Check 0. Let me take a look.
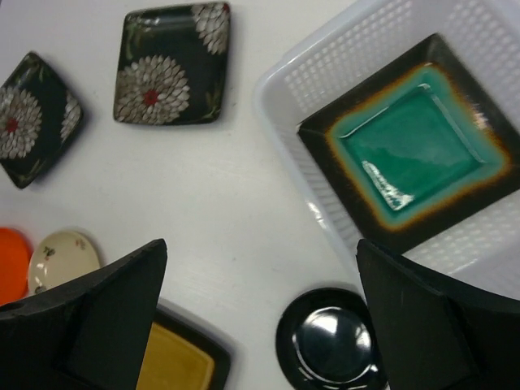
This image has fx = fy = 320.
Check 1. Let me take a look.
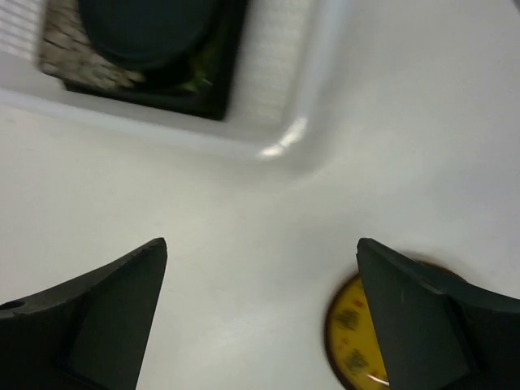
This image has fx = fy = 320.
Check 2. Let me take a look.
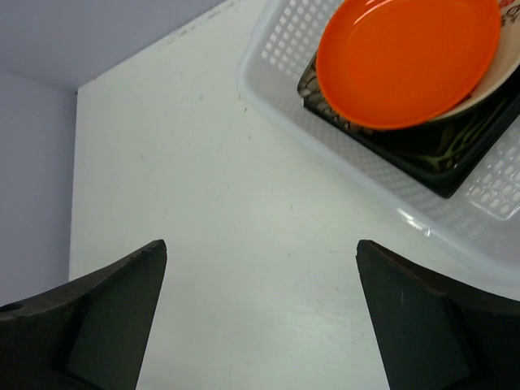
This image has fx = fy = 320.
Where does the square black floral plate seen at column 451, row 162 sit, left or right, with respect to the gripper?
Right
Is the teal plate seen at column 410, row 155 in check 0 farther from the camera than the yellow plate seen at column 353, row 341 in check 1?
Yes
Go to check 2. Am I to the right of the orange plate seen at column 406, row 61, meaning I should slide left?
No
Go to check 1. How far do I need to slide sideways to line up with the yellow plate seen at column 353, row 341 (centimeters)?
Right: 8.7 centimetres
